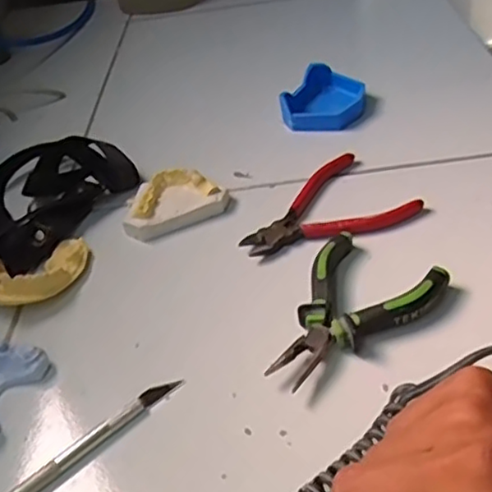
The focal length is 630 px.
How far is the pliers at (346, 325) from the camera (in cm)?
36.6
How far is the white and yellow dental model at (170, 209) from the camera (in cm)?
47.5
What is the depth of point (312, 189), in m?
0.45
